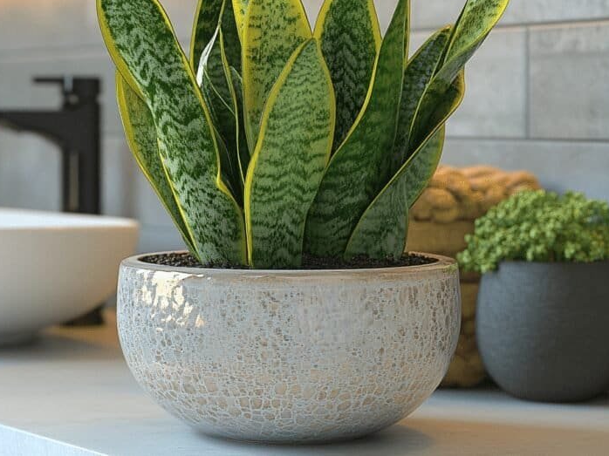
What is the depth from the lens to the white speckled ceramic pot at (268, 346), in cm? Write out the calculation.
Edges: (117, 331), (459, 338)
Physical size across the view ≈ 25.7 cm
Apparent size = √((459 - 117)² + (338 - 331)²) = 342 px
Focal length ≈ 2090 px
Distance = focal length · physical size / apparent size = 2090 · 25.7 / 342 = 157.1 cm
